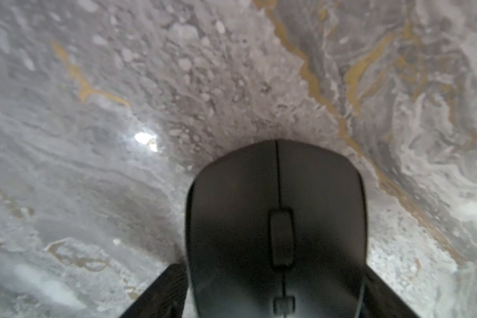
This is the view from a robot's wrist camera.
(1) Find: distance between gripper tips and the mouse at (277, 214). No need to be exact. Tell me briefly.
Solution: The mouse sits 48 millimetres from the gripper's fingertips.
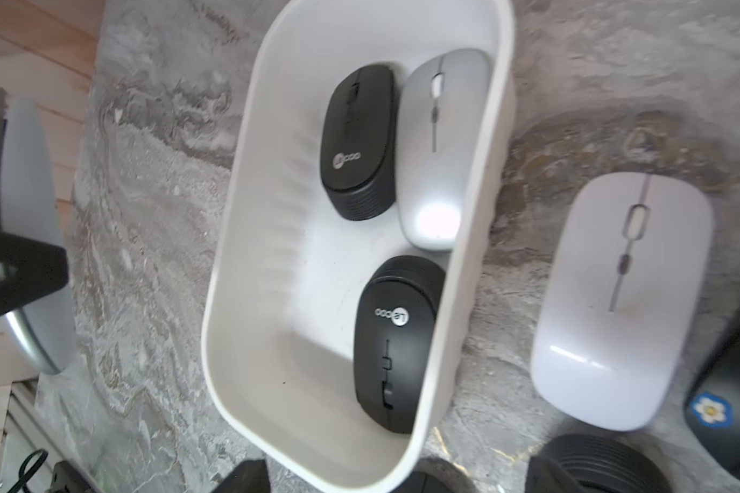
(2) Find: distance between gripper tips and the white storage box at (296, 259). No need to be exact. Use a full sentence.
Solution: The white storage box sits 206 millimetres from the gripper's fingertips.
